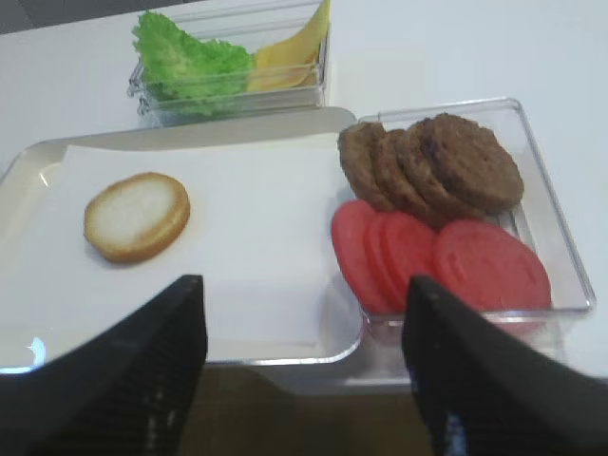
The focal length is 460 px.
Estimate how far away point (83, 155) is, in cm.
50.1
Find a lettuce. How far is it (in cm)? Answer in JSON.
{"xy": [188, 71], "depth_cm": 50.5}
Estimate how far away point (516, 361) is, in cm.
7.6
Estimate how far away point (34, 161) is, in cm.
50.8
